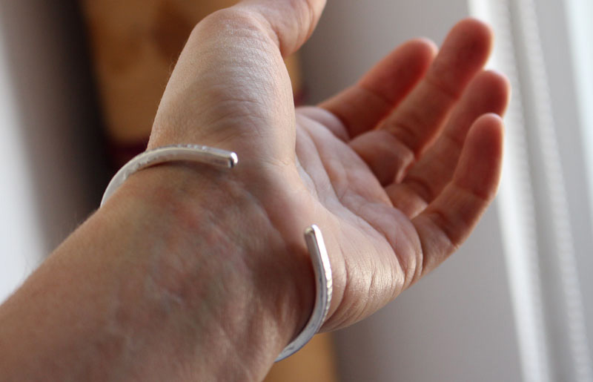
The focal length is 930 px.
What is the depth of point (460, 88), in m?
0.296
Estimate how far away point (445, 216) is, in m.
0.264
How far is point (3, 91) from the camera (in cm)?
31.0
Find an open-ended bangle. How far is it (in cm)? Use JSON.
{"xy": [230, 162], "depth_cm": 21.4}
